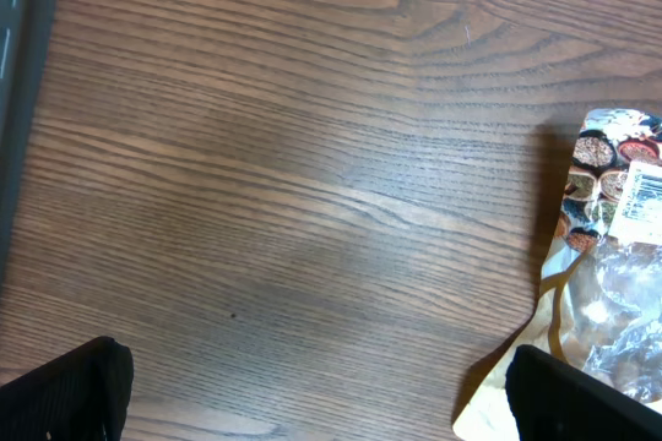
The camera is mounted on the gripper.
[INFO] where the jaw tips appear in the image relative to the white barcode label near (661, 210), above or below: below
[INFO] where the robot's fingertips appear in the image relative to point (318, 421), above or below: above
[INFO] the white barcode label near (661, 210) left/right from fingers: right 0.183 m
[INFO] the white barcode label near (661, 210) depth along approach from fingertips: 0.119 m
